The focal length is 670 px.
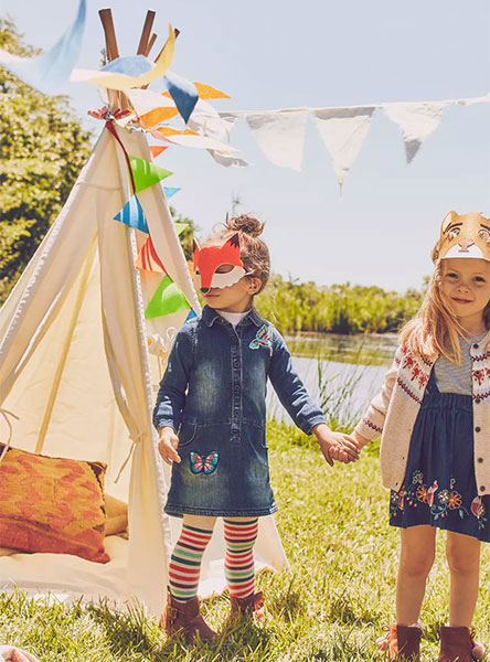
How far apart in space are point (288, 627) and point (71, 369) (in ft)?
5.93

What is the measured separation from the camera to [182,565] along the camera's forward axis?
2.35m

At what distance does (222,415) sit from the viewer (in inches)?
91.8

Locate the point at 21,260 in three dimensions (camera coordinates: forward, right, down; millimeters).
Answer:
(15773, -5256, -1648)

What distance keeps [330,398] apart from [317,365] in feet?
1.18

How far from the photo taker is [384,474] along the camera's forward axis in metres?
2.28

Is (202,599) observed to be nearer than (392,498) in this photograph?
No

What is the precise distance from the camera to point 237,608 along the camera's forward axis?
2.49 m

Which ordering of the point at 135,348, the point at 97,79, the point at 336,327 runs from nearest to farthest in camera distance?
the point at 97,79 → the point at 135,348 → the point at 336,327

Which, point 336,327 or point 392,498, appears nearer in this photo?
point 392,498

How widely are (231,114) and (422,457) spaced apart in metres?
1.76

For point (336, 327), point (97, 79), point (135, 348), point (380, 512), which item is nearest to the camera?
point (97, 79)

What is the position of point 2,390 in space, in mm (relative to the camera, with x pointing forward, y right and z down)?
(2600, -939, 229)

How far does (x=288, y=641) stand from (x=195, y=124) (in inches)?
86.6

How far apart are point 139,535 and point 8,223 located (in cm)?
1336

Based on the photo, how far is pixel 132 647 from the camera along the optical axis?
7.47ft

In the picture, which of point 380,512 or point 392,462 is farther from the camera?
point 380,512

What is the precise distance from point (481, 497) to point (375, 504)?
2.15 metres

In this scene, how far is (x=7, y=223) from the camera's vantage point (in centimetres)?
1454

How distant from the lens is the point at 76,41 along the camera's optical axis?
2.20 m

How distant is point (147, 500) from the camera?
262cm

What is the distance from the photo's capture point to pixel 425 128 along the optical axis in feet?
8.88

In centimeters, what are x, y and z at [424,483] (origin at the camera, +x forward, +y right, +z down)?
(223, 60, 51)
